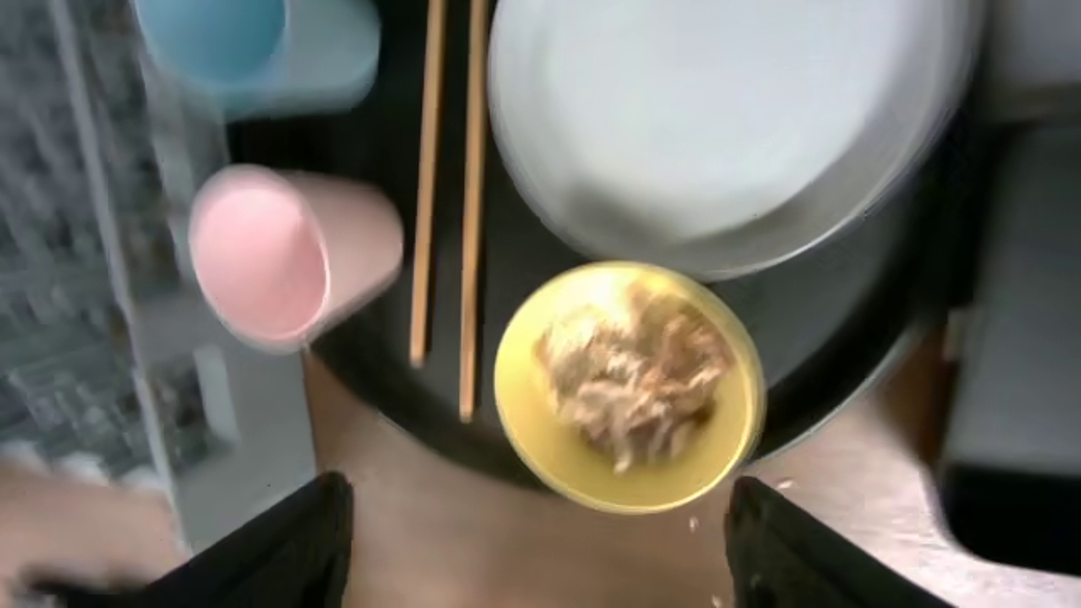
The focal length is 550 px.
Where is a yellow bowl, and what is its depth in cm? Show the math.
Position in the image: (651, 488)
Opposite edges: (534, 293), (720, 479)
Span in the image = sqrt((720 - 534)**2 + (479 - 293)**2) = 263 px
Physical span ~ 11.3 cm
Depth = focal length * physical span / span in the image = 550 * 11.3 / 263 = 23.6 cm
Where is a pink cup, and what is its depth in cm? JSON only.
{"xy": [294, 235], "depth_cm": 25.7}
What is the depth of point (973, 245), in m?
0.224
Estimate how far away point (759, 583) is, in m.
0.081
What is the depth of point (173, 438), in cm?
27.5
